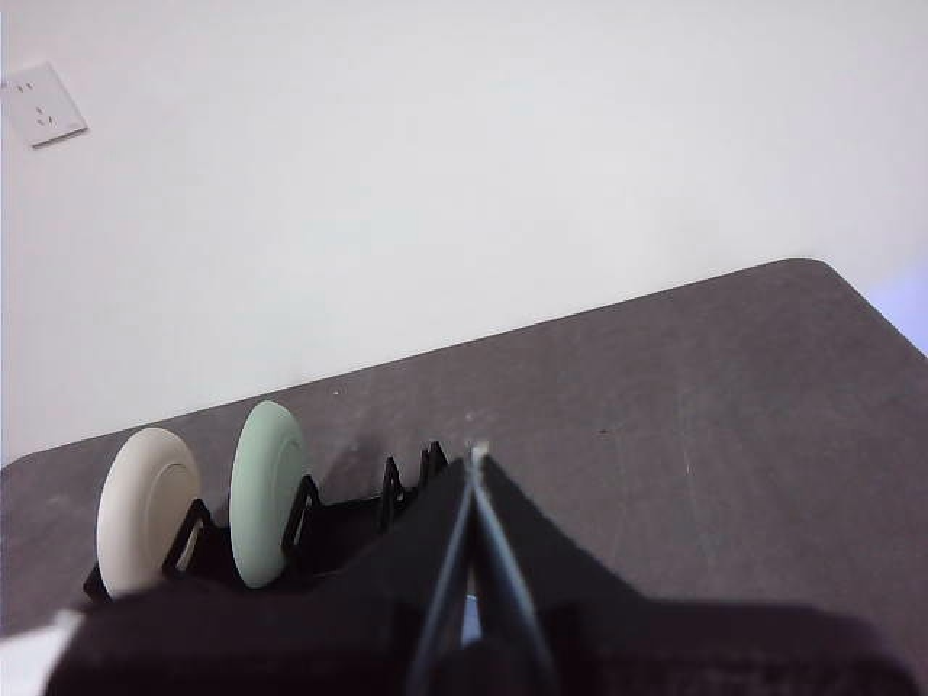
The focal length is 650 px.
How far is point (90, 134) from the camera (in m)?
0.842
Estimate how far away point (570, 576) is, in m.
0.084
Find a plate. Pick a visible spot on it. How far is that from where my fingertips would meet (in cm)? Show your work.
Where the fingertips would meet: pixel (474, 472), depth ~ 13.4 cm
Plate: pixel (268, 467), depth ~ 65.1 cm
Ahead = object depth - fingertip depth = 65.1 - 13.4 = 51.7 cm
Right of the fingertips ~ -20.5 cm
Down from the fingertips ~ 9.5 cm
Distance = sqrt(ahead**2 + right**2 + down**2) = sqrt(51.7**2 + (-20.5)**2 + 9.5**2) = 56.4 cm
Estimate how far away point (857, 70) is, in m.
0.814
